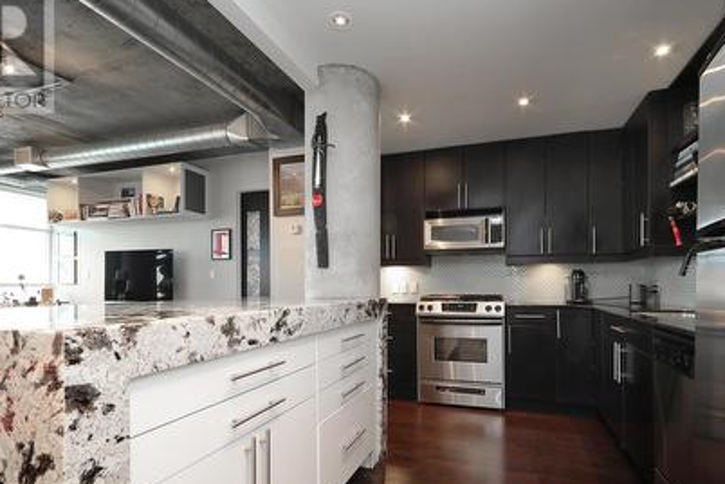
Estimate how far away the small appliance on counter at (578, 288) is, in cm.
364.8
